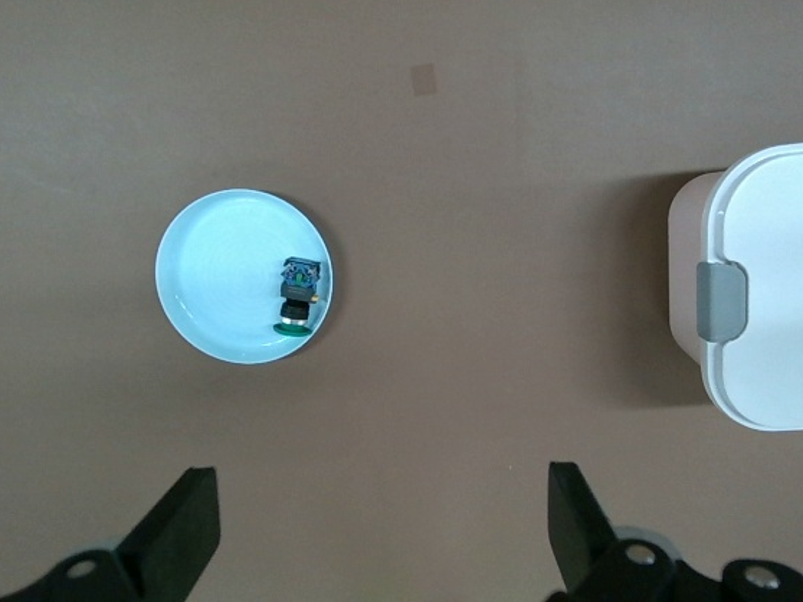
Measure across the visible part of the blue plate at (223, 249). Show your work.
True size ~ 18.3 cm
Opposite edges: (184, 337), (304, 216)
Size in the image = sqrt((304 - 184)**2 + (337 - 216)**2) = 170 px
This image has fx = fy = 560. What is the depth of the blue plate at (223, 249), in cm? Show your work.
Distance = focal length * true size / size in the image = 560 * 18.3 / 170 = 60.3 cm
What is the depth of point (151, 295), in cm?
60.1
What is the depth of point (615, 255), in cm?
59.2
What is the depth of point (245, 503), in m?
0.641
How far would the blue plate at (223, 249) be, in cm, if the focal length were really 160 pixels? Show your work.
Distance = focal length * true size / size in the image = 160 * 18.3 / 170 = 17.2 cm
